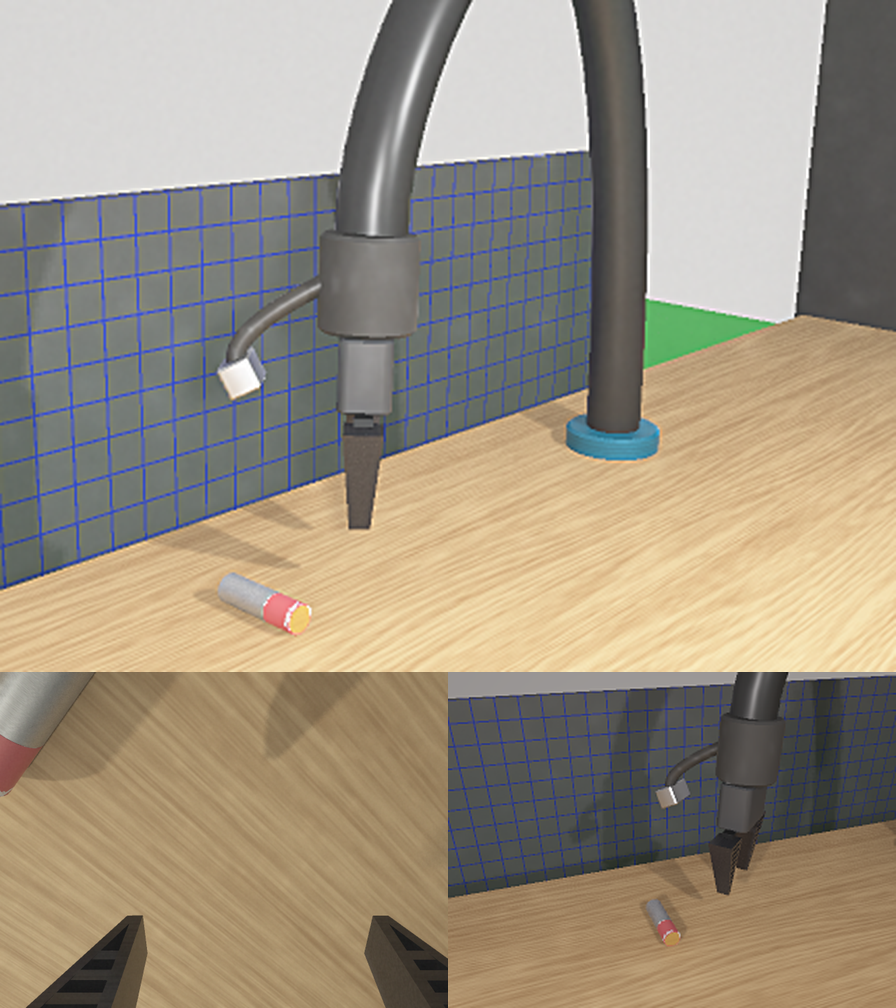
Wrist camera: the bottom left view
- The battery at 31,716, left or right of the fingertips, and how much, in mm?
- About 69 mm left, I think.
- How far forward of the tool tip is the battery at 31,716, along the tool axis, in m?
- Around 0.032 m to go.
